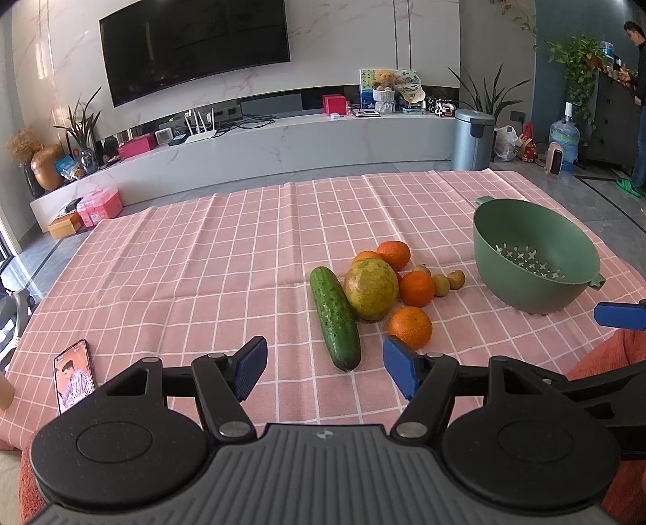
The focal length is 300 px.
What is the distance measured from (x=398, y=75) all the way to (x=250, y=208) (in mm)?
1651

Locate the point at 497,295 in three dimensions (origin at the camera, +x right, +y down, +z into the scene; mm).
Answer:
(216, 30, 329)

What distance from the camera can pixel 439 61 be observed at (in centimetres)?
155.9

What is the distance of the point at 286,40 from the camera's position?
1.353 meters

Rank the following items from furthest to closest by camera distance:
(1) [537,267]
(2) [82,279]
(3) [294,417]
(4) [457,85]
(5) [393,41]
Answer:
(4) [457,85]
(5) [393,41]
(2) [82,279]
(1) [537,267]
(3) [294,417]

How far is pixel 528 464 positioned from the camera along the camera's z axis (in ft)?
0.137

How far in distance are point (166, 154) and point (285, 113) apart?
818 mm

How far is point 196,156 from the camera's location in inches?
63.46

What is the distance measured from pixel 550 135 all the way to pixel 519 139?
1.179 feet

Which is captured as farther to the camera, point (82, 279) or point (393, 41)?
point (393, 41)

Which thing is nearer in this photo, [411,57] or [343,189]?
[343,189]

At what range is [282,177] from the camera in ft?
5.645

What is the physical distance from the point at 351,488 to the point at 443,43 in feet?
7.406

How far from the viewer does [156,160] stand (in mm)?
1575

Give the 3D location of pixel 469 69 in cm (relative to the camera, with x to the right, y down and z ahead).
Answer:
(104.4, -143.6, 160.0)

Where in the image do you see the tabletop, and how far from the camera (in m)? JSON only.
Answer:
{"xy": [201, 258], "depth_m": 0.464}

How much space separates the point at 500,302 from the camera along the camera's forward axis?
340mm

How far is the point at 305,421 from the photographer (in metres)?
0.255
